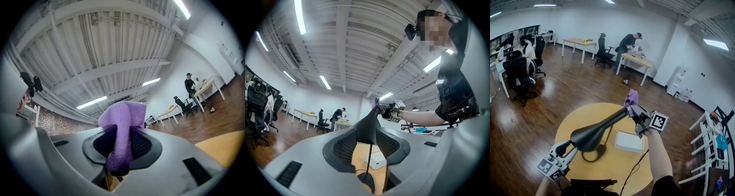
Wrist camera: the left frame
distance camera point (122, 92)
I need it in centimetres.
314.2 cm

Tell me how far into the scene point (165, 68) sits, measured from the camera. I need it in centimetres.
259.6 cm

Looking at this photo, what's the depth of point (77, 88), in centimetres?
180.0 cm

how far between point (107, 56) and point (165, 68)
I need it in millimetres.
3116 mm

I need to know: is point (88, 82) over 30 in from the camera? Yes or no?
yes

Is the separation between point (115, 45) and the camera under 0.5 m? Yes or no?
no

